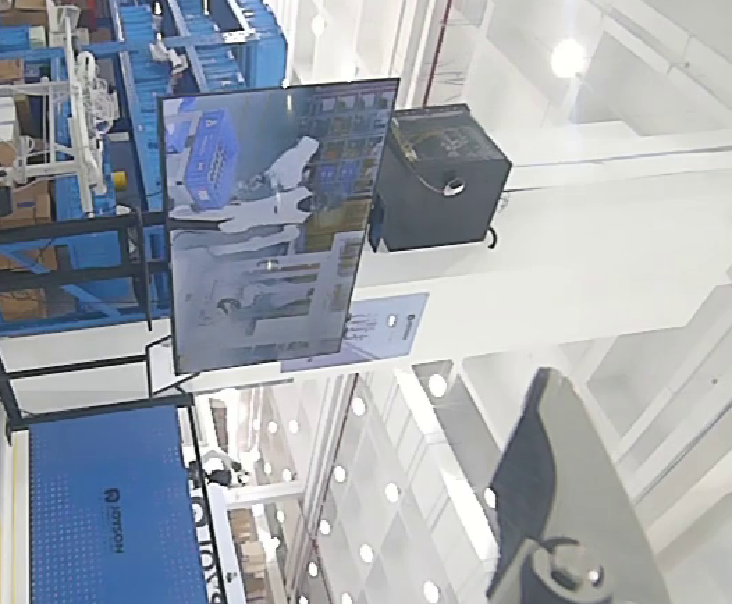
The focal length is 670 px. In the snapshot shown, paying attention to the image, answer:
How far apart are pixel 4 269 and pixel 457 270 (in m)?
2.306

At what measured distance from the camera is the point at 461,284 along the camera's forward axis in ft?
12.512

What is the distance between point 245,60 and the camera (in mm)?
4030

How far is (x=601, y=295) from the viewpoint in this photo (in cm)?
427.8

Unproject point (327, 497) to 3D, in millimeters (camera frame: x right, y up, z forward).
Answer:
(-378, -2025, 6894)

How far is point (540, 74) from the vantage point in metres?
5.529

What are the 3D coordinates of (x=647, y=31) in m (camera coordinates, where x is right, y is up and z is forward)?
(1.828, 1.777, 4.950)

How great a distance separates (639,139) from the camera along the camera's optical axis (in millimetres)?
4364

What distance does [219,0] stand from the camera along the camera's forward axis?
4.462m

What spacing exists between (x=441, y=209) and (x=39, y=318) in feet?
7.050

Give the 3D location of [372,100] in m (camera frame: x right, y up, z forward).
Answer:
(0.016, 0.663, 2.311)

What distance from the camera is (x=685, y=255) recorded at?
4300 mm

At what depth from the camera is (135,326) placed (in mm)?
3458

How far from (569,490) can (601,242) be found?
4079 millimetres

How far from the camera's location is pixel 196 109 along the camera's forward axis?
82.96 inches

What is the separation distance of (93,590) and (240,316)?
1579 millimetres

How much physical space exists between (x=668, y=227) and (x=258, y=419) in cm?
390.2

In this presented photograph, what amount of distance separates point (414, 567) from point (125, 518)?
401.6 centimetres
